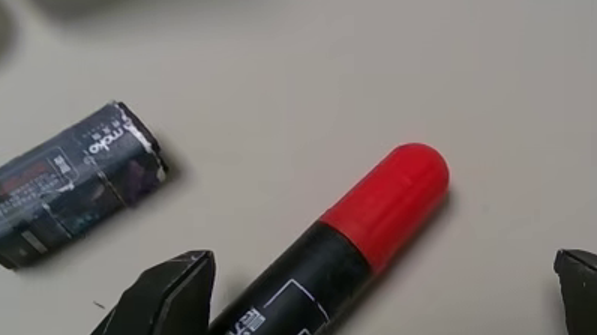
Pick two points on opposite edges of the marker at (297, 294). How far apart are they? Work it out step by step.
Actual size ≈ 1.7 cm
Edge pixels: (270, 267), (327, 324)
Size in the image = √((327 - 270)² + (324 - 267)²) = 81 px
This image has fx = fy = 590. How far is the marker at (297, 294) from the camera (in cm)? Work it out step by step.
Distance = focal length · actual size / size in the image = 590 · 1.7 / 81 = 12.4 cm
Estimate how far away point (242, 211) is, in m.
0.140
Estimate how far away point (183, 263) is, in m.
0.113
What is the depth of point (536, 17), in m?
0.168
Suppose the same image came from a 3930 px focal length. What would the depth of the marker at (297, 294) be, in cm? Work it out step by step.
Distance = focal length · actual size / size in the image = 3930 · 1.7 / 81 = 82.5 cm
